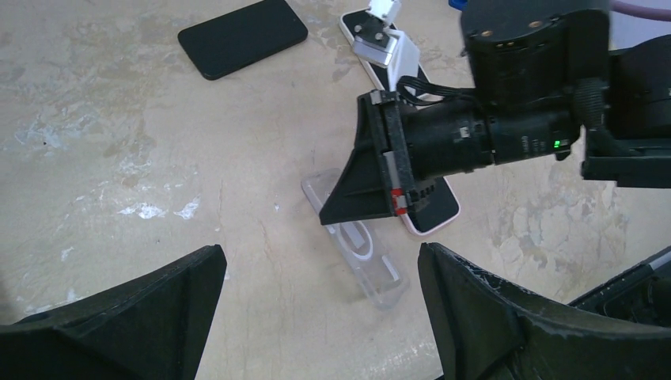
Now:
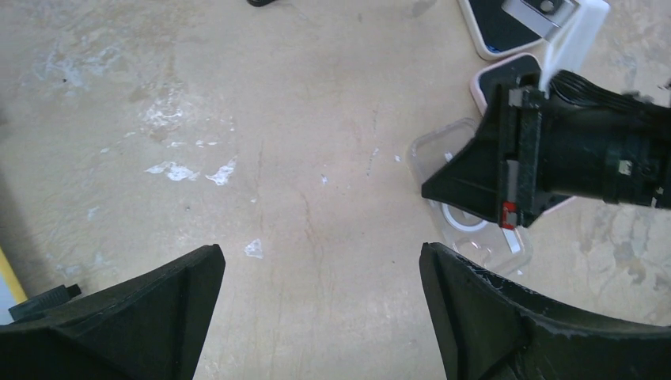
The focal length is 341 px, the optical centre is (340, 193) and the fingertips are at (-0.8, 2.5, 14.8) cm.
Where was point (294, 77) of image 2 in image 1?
[244, 129]
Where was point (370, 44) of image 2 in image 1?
[303, 102]
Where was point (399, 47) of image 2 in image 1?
[325, 103]
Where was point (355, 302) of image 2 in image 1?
[315, 310]
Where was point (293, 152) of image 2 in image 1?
[248, 187]
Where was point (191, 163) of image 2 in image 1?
[160, 203]
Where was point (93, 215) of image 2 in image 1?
[67, 256]
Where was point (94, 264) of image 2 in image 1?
[66, 301]
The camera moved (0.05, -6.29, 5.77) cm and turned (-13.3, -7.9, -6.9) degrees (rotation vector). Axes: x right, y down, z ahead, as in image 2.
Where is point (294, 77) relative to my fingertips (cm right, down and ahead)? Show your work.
Match in image 1: (244, 129)
Lens distortion: small
Without the rotation = (244, 129) rotated by (13.3, 7.9, 6.9) degrees = (301, 36)
Shift in y = 36 - 77 = -41 px
Pixels from centre = 36 - 193 = -157 px
Depth = (focal length × move down - pixels from centre × move ahead) / shift = (341 × (-6.29) - (-157) × 5.77) / (-41) = (-2144.89 - (-905.89)) / (-41) = -1239 / (-41) = 30.2 cm
Right of the camera = (x - centre x) × depth / focal length = (294 - 340) × 30.2 / 341 = -4.1 cm
Down from the camera = (y - centre y) × depth / focal length = (77 - 193) × 30.2 / 341 = -10.3 cm
Offset = (right, down, depth) - fingertips = (-4.1, -10.3, 30.2) - (-0.8, 2.5, 14.8) = (-3.3, -12.8, 15.4) cm
Between the fingers? no
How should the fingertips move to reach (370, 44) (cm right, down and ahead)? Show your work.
Match in image 1: (303, 102)
Lens distortion: small
Without the rotation = (303, 102) rotated by (13.3, 7.9, 6.9) degrees = (366, 9)
Shift in y = 9 - 44 = -35 px
Pixels from centre = 9 - 193 = -184 px
Depth = (focal length × move down - pixels from centre × move ahead) / shift = (341 × (-6.29) - (-184) × 5.77) / (-35) = (-2144.89 - (-1061.68)) / (-35) = -1083.21 / (-35) = 30.9 cm
Right of the camera = (x - centre x) × depth / focal length = (370 - 340) × 30.9 / 341 = 2.7 cm
Down from the camera = (y - centre y) × depth / focal length = (44 - 193) × 30.9 / 341 = -13.5 cm
Offset = (right, down, depth) - fingertips = (2.7, -13.5, 30.9) - (-0.8, 2.5, 14.8) = (3.5, -16.0, 16.1) cm
Between the fingers? no
